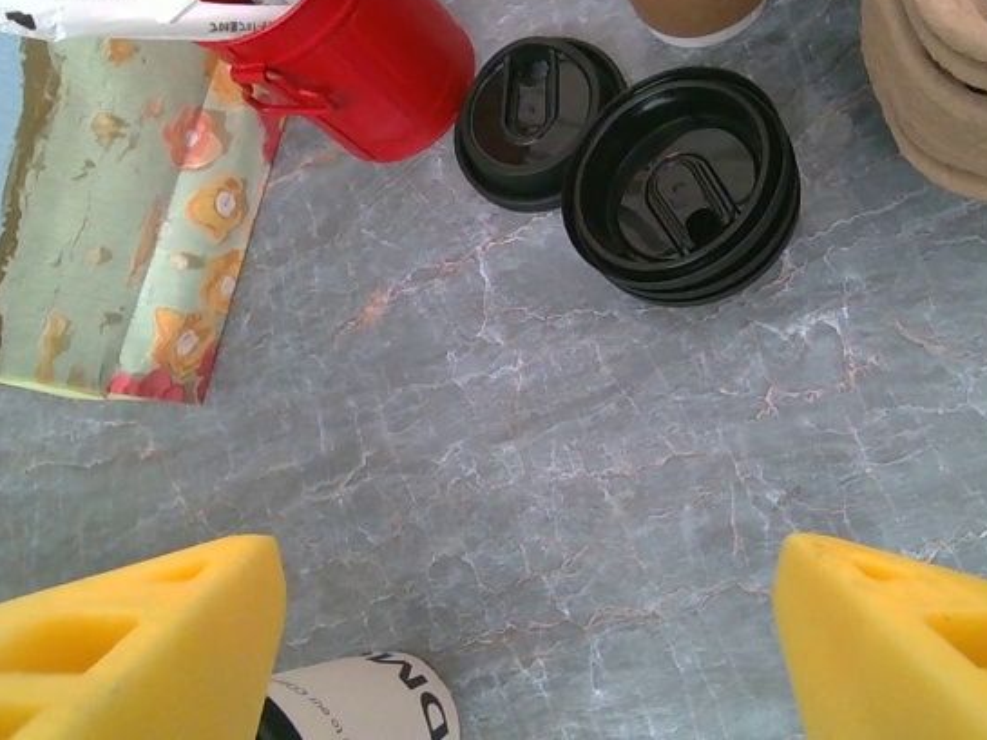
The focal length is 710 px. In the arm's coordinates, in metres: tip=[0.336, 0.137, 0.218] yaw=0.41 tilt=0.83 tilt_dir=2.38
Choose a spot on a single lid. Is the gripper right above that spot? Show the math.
Single lid: at (533, 122)
Going straight down, the gripper lands at: (729, 530)
Gap right in the image ~ -0.072 m
Gap up in the image ~ 0.183 m
Image right, in the arm's axes = (cos(yaw), sin(yaw)) = (cos(0.41), sin(0.41)) = (0.917, 0.399)
Image up, in the arm's axes = (-sin(yaw), cos(yaw)) = (-0.399, 0.917)
Move = gap right * image right + gap up * image up = -0.072 * (0.917, 0.399) + 0.183 * (-0.399, 0.917) = (-0.139, 0.139) m
Goal = tip + move = (0.336, 0.137) + (-0.139, 0.139) = (0.197, 0.276) m
Length of the move = sqrt((-0.139)**2 + 0.139**2) = 0.197 m
Lined up (within 0.02 m)? 0.197 >= 0.02, so no
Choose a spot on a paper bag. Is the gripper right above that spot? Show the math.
Paper bag: at (84, 216)
Going straight down, the gripper lands at: (729, 530)
Gap right in the image ~ -0.253 m
Gap up in the image ~ 0.133 m
Image right, in the arm's axes = (cos(yaw), sin(yaw)) = (cos(0.41), sin(0.41)) = (0.917, 0.399)
Image up, in the arm's axes = (-sin(yaw), cos(yaw)) = (-0.399, 0.917)
Move = gap right * image right + gap up * image up = -0.253 * (0.917, 0.399) + 0.133 * (-0.399, 0.917) = (-0.285, 0.021) m
Goal = tip + move = (0.336, 0.137) + (-0.285, 0.021) = (0.051, 0.158) m
Length of the move = sqrt((-0.285)**2 + 0.021**2) = 0.286 m
Lined up (within 0.02 m)? 0.286 >= 0.02, so no
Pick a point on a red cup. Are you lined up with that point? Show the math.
Red cup: at (364, 44)
Going straight down, the gripper lands at: (729, 530)
Gap right in the image ~ -0.123 m
Gap up in the image ~ 0.198 m
Image right, in the arm's axes = (cos(yaw), sin(yaw)) = (cos(0.41), sin(0.41)) = (0.917, 0.399)
Image up, in the arm's axes = (-sin(yaw), cos(yaw)) = (-0.399, 0.917)
Move = gap right * image right + gap up * image up = -0.123 * (0.917, 0.399) + 0.198 * (-0.399, 0.917) = (-0.192, 0.132) m
Goal = tip + move = (0.336, 0.137) + (-0.192, 0.132) = (0.144, 0.269) m
Length of the move = sqrt((-0.192)**2 + 0.132**2) = 0.233 m
Lined up (within 0.02 m)? 0.233 >= 0.02, so no
